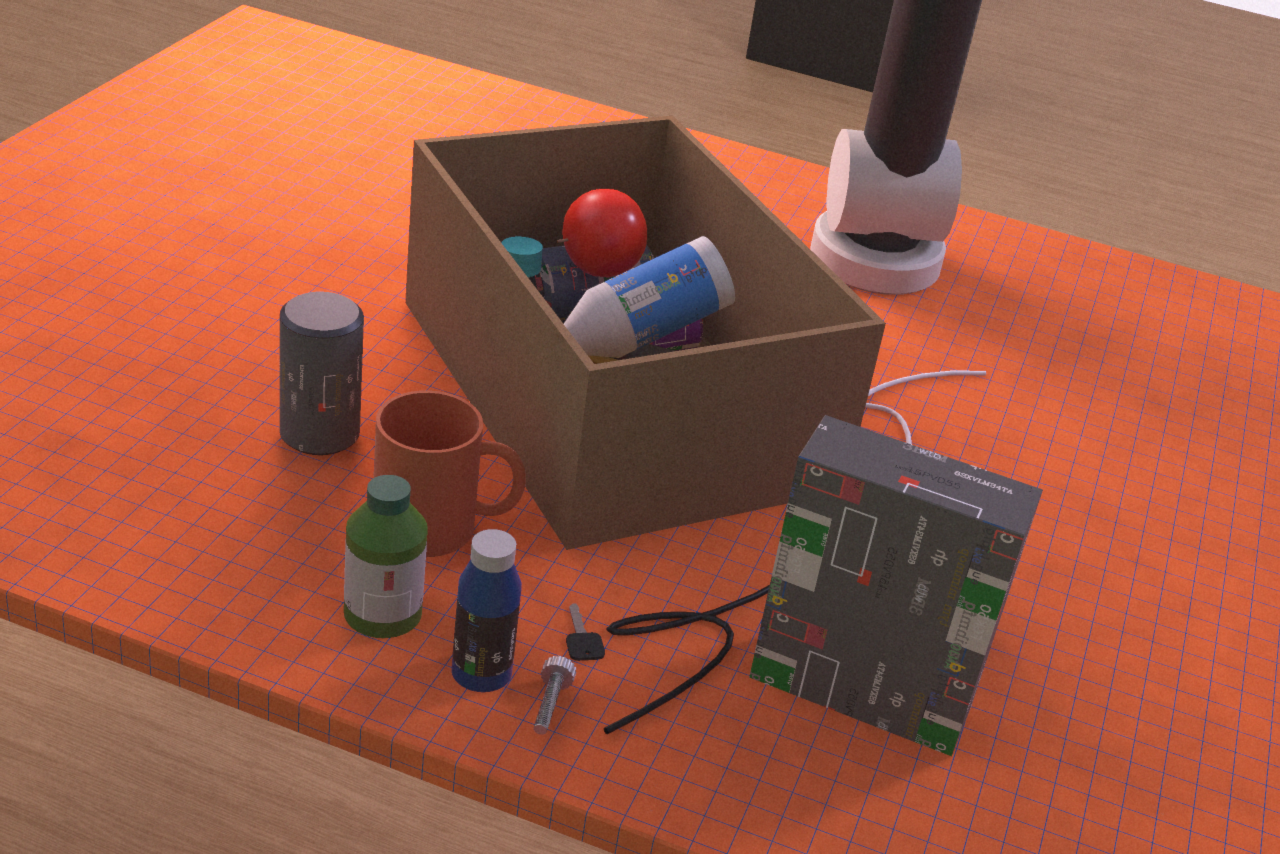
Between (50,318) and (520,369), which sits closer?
(520,369)

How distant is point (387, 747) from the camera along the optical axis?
1.15 m

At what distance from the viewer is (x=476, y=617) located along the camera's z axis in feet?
3.76

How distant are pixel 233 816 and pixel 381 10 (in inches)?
110.38

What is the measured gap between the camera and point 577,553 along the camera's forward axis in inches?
52.09

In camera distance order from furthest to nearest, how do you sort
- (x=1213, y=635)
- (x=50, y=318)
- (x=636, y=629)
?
(x=50, y=318), (x=1213, y=635), (x=636, y=629)

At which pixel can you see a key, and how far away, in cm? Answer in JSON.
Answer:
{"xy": [583, 640], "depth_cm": 123.8}

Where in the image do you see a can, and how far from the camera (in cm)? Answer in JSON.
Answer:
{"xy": [320, 372], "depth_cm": 133.2}

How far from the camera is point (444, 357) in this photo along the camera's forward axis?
1.51 metres

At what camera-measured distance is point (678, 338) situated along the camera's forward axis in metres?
1.53

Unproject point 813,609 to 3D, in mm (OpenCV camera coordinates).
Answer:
(121, 127, 1175)

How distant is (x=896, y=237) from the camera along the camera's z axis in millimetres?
1711

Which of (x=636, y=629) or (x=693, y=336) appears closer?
(x=636, y=629)

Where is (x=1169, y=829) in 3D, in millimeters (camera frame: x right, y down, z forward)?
(365, 278, 1161)

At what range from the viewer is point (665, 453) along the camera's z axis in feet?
4.30

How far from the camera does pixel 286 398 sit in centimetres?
135.9

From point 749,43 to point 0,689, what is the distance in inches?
111.48

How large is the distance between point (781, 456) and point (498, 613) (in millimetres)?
328

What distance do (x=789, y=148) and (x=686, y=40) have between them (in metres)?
0.65
